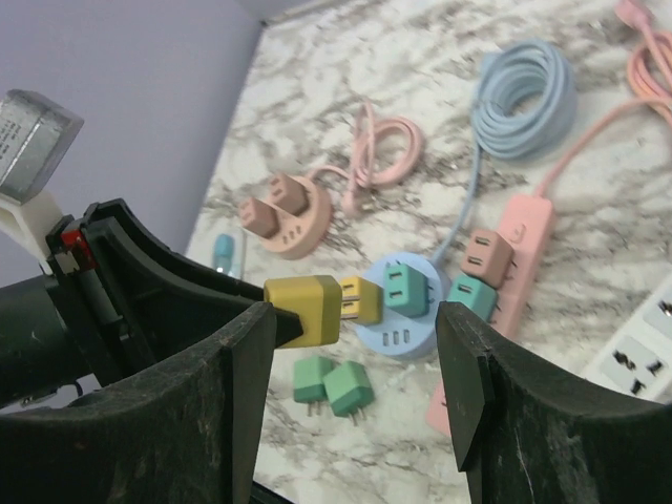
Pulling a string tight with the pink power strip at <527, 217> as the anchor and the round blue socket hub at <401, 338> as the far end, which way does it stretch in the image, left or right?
left
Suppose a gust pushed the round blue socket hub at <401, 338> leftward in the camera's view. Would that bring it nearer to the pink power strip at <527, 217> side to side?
no
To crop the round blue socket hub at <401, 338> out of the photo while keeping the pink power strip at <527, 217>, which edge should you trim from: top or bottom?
bottom
